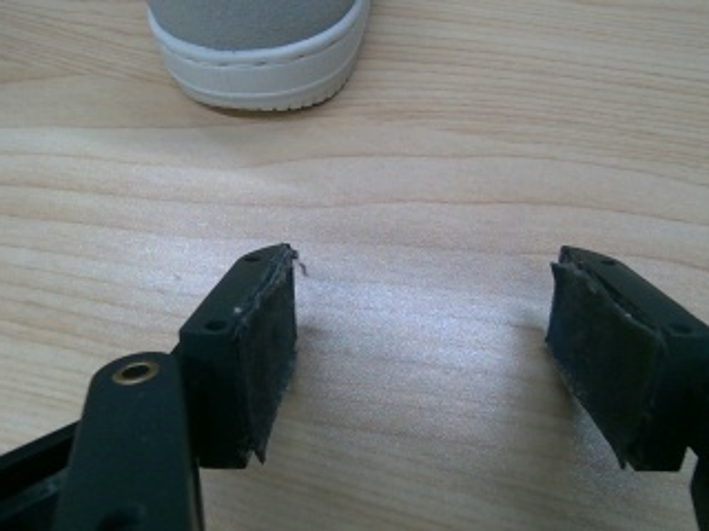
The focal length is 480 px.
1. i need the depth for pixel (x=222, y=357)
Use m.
0.065 m
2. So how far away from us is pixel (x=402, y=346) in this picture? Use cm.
10.7 cm
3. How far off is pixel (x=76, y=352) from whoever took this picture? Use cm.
11.0 cm
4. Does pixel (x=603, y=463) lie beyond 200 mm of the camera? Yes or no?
no
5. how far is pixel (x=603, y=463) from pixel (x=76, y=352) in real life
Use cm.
11.4 cm
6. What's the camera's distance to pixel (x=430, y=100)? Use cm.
14.4 cm
